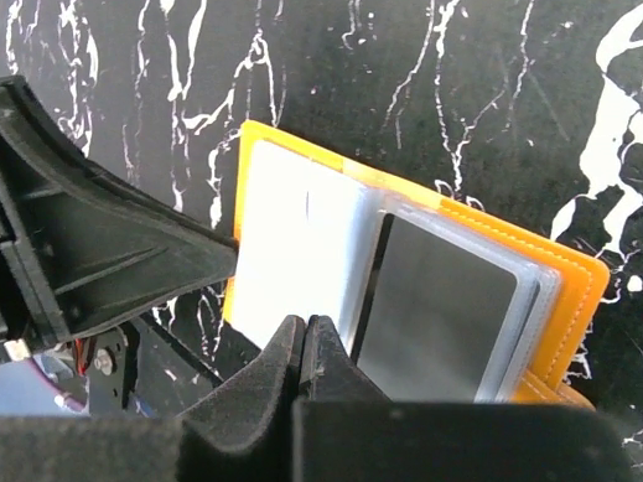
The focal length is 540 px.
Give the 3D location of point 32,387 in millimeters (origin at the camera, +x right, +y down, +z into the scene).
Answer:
(-275, 139, 509)

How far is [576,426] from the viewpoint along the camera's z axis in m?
0.03

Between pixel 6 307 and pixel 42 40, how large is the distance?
0.805 feet

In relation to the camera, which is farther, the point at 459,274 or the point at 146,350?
the point at 146,350

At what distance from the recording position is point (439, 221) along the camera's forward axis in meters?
0.18

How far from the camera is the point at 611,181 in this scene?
15.0cm

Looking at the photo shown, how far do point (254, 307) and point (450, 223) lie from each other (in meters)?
0.11

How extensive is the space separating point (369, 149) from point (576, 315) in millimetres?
94

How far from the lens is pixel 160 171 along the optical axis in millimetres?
301

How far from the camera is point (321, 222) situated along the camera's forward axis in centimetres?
21.1

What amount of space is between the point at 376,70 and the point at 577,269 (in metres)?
0.10

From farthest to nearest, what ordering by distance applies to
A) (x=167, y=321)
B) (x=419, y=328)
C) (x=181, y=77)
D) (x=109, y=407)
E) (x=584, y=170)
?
1. (x=109, y=407)
2. (x=167, y=321)
3. (x=181, y=77)
4. (x=419, y=328)
5. (x=584, y=170)

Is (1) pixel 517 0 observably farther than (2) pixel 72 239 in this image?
No

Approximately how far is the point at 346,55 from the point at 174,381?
231 mm

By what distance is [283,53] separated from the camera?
8.93 inches

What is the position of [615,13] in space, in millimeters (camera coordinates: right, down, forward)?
(79, -61, 144)

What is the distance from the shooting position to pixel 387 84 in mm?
195

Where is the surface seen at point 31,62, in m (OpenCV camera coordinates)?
(-0.207, -0.127, 0.392)

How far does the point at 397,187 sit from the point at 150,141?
0.557ft

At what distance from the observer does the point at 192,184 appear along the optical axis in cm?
28.3

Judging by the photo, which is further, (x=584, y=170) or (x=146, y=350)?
(x=146, y=350)

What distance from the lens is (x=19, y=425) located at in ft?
0.11

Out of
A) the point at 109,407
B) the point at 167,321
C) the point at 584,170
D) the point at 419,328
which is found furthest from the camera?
the point at 109,407
